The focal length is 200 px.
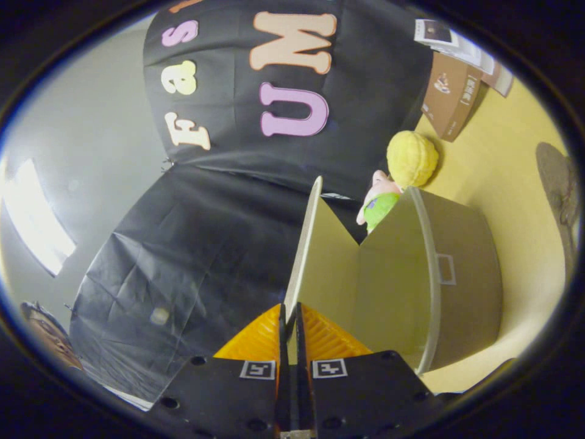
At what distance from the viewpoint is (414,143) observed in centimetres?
37.7

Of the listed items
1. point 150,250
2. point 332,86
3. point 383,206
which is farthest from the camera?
point 150,250

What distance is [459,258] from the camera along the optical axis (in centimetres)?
16.0

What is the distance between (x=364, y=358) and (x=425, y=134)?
2.096ft

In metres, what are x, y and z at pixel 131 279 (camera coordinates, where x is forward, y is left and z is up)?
(0.671, 0.761, -0.313)

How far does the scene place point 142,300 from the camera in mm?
618

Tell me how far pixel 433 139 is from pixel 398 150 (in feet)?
0.420

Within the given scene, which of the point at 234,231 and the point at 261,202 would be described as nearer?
the point at 234,231

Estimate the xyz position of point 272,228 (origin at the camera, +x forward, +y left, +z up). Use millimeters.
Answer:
(896, 92, -48)

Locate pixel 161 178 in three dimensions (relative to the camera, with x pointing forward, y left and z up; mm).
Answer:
(1110, 873, 326)

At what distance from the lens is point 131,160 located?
50.24 inches

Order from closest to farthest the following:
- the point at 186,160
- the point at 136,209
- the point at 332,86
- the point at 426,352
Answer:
the point at 426,352 < the point at 332,86 < the point at 136,209 < the point at 186,160

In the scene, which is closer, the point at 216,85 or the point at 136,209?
the point at 216,85

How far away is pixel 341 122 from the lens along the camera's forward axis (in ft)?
2.420

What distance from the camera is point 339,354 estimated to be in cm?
7.4

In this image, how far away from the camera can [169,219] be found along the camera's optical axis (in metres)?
0.901

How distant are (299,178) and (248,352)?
1.066 m

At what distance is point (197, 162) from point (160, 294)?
926 millimetres

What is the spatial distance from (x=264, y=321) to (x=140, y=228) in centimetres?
109.1

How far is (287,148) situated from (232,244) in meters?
0.585

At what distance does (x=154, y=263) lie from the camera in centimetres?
74.0

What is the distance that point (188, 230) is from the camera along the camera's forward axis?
866 millimetres

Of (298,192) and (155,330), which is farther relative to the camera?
(298,192)
